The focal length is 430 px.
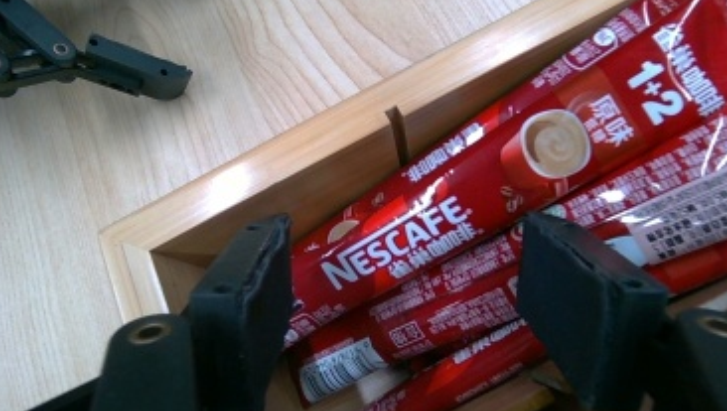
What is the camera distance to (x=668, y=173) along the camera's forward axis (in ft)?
0.29

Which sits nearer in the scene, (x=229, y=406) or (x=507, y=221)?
(x=229, y=406)

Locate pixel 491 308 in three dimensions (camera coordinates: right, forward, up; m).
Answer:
(0.032, 0.108, -0.026)

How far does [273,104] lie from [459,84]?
0.12 metres

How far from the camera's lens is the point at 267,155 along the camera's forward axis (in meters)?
0.11

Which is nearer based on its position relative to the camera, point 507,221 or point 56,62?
point 507,221

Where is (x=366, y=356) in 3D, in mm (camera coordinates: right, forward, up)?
(1, 125, -44)

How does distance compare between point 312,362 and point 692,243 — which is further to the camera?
point 312,362

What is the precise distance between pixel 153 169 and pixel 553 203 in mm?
173

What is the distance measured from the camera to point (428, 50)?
19.4 cm

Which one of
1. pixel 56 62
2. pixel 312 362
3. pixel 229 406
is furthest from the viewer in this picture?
pixel 56 62

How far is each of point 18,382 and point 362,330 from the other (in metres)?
0.16

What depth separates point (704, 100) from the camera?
0.09 meters

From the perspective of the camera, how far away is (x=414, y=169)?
11.6 centimetres

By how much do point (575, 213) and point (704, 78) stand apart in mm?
37

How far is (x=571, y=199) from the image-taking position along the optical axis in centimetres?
9.8

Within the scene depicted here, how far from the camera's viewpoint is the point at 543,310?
0.08 m

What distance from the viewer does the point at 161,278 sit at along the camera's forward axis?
103 millimetres

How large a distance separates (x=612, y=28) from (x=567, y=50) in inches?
0.42

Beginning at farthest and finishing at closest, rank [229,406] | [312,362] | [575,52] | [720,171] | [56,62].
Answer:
1. [56,62]
2. [312,362]
3. [575,52]
4. [720,171]
5. [229,406]

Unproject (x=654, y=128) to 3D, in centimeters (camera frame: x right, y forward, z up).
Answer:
(6.2, 9.1, 1.6)

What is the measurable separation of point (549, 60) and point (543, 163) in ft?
0.10

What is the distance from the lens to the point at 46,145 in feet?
0.70
